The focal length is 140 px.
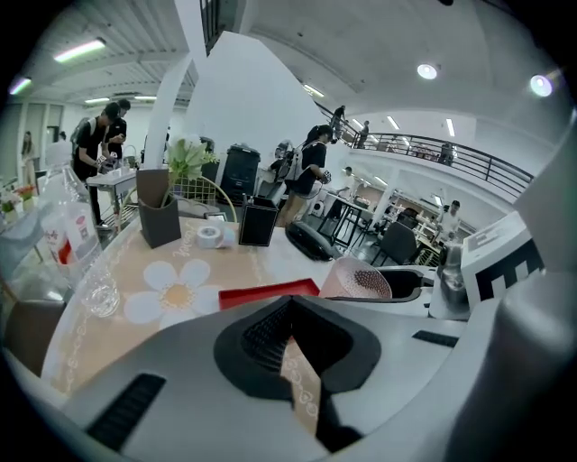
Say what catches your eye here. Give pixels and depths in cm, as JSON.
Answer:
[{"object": "tray", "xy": [267, 291], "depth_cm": 24.3}, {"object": "cup", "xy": [357, 279], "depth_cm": 16.1}]

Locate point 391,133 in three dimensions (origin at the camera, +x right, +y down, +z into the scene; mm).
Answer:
(3667, -3462, 3579)

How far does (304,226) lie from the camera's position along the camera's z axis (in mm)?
459

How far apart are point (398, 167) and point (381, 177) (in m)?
0.642

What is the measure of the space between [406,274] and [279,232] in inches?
15.71

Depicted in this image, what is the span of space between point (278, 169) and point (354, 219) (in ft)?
5.970

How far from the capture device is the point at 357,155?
15.073 feet

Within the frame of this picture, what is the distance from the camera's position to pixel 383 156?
381.2 cm

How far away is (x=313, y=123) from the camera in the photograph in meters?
2.889

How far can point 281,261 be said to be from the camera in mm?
349

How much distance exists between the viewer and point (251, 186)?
2341 millimetres

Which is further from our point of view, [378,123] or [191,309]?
[378,123]

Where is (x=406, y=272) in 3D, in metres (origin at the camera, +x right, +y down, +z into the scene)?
(0.145, 0.053, 0.135)

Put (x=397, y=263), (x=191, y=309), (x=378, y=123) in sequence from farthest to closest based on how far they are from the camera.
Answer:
(x=378, y=123) > (x=397, y=263) > (x=191, y=309)

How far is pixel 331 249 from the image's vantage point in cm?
41.5

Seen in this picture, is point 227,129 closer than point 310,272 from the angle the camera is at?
No

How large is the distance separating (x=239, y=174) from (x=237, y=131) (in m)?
1.003

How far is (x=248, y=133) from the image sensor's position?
2338 millimetres
